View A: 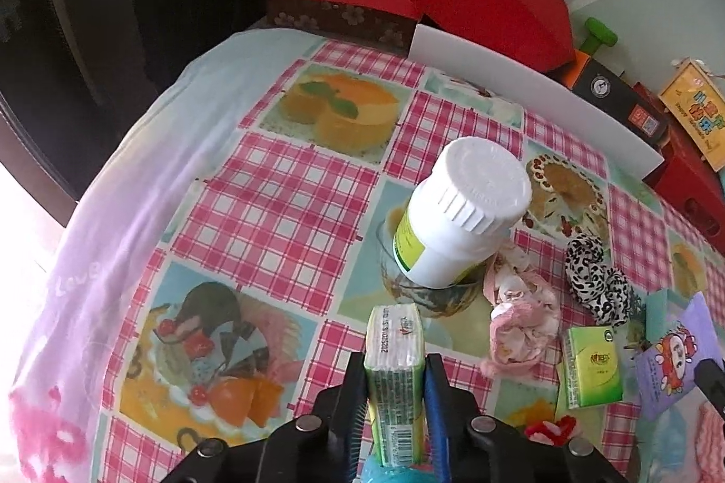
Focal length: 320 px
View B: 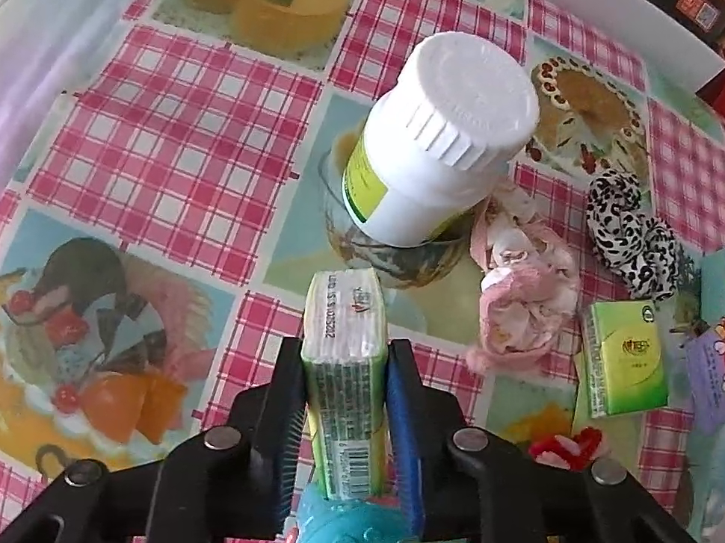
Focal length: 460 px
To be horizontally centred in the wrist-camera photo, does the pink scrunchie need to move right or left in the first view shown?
left
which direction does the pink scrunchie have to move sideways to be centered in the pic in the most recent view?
left
